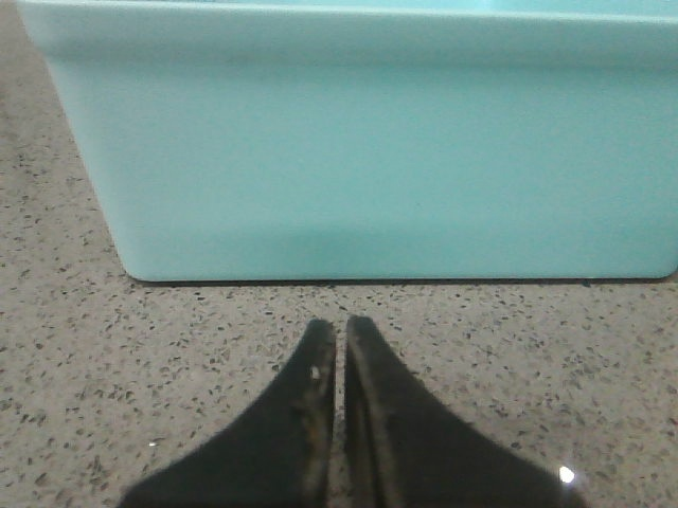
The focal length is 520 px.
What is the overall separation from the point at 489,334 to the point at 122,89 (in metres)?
0.14

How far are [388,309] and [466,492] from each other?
0.455ft

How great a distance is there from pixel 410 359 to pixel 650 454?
2.84 inches

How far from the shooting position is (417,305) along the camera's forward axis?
193 mm

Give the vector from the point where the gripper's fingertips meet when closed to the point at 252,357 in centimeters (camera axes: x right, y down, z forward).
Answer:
(-2.8, 0.7, 5.4)

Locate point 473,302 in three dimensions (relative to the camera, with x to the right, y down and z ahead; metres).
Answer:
(0.050, 0.026, 0.196)

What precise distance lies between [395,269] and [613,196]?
0.08 metres

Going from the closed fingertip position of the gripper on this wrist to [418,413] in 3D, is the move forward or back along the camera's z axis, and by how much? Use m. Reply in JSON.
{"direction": "back", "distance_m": 0.043}

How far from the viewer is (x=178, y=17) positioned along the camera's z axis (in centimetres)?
13.4

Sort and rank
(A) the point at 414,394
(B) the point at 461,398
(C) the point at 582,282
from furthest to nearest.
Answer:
(C) the point at 582,282 → (B) the point at 461,398 → (A) the point at 414,394

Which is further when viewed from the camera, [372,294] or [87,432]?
[372,294]

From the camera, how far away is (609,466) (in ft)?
0.48

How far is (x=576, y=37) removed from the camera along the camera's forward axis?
14.4cm

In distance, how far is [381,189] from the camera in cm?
17.1

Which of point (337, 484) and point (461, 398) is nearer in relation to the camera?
point (337, 484)

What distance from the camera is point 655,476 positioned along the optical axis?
144mm

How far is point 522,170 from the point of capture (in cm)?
17.0

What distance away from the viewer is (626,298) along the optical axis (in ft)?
0.66

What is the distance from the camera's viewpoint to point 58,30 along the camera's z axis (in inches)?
5.26

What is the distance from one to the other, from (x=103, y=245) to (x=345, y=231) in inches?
4.05

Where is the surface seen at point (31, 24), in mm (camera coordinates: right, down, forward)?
(-77, -52, 132)

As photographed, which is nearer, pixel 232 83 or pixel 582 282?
pixel 232 83

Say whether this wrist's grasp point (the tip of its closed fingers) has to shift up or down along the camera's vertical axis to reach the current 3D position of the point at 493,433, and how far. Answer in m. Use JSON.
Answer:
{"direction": "down", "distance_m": 0.025}

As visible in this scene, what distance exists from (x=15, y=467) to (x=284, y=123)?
117 millimetres

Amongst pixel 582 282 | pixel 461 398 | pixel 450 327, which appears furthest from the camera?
pixel 582 282

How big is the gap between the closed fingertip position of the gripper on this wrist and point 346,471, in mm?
40

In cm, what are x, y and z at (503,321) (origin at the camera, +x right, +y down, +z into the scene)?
(5.9, 3.2, 18.9)
